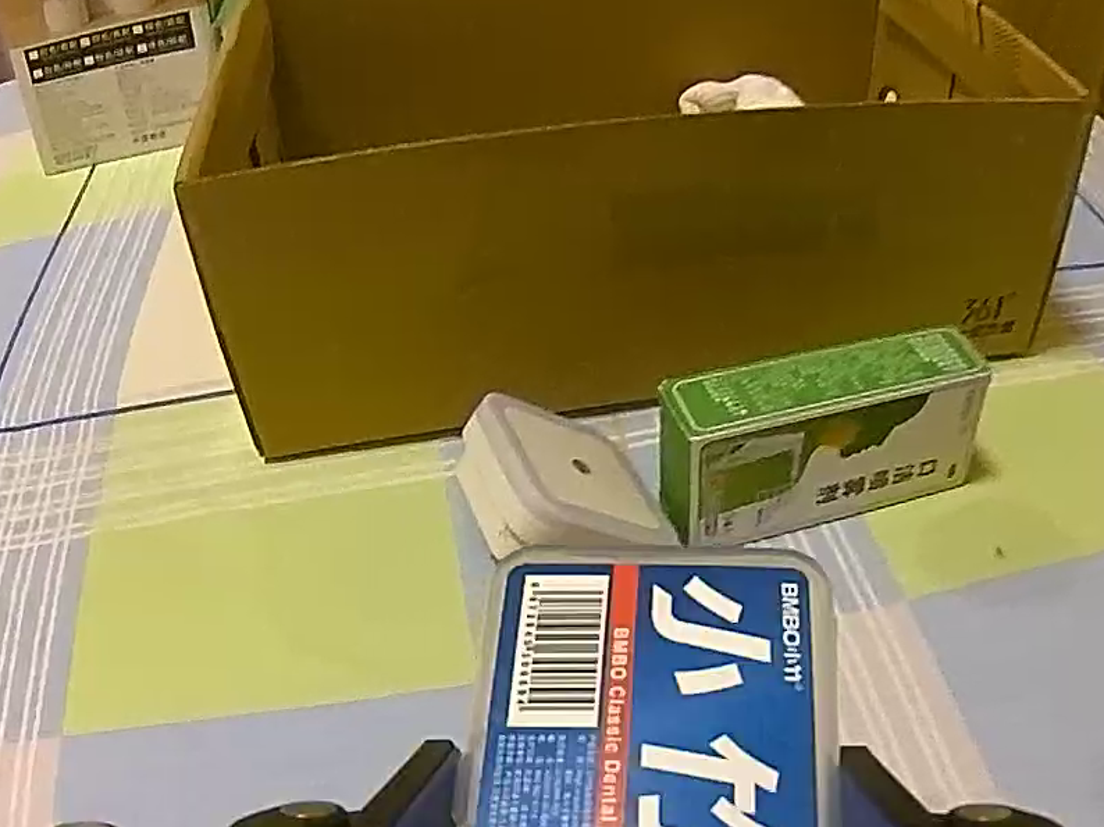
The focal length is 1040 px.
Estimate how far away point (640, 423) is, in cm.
41.6
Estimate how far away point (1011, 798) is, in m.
0.298
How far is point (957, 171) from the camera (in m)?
0.363
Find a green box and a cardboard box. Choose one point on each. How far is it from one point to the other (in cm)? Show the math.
Green box: at (804, 438), depth: about 34.4 cm
Cardboard box: at (449, 186), depth: about 32.6 cm
Difference across the image: about 14.3 cm
Depth difference = 34.4 - 32.6 = 1.8 cm
Straight-line distance = sqrt(difference across the image^2 + depth difference^2) = sqrt(14.3^2 + 1.8^2) = 14.4 cm
